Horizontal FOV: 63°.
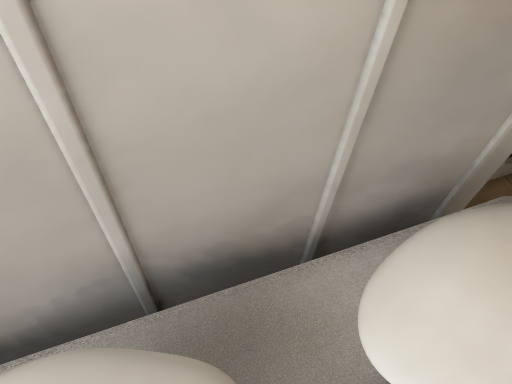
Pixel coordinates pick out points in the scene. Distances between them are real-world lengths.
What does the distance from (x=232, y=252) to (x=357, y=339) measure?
13.39 inches

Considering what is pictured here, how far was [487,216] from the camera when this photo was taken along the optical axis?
66.8cm

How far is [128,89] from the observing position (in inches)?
20.09

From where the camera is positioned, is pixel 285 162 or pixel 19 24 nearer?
pixel 19 24

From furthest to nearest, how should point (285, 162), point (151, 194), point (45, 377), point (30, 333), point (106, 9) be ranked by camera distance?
1. point (30, 333)
2. point (285, 162)
3. point (151, 194)
4. point (45, 377)
5. point (106, 9)

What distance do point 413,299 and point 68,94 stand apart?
1.702ft

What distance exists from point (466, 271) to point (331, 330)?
12.47 inches

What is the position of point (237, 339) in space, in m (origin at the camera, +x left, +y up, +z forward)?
(0.036, -0.283, 0.802)

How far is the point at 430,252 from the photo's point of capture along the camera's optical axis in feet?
2.033

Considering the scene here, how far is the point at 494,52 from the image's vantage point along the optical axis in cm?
72.2

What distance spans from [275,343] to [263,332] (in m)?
0.031

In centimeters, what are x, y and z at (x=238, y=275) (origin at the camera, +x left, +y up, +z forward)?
(4.7, -22.3, 111.7)

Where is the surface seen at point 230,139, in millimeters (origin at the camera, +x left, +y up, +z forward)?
(40, 82, 655)

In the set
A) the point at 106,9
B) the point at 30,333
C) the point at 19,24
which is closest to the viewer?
the point at 19,24

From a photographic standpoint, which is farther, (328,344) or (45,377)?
(328,344)

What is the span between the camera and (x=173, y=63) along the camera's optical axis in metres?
0.503

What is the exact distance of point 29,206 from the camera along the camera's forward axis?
2.011 feet

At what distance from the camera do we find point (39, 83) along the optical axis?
0.450m

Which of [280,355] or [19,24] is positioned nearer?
[19,24]

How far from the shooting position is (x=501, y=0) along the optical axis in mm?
623

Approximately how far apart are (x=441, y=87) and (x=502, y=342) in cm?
43.5

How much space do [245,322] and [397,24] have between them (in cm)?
58.7

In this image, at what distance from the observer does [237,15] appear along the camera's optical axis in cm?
48.2
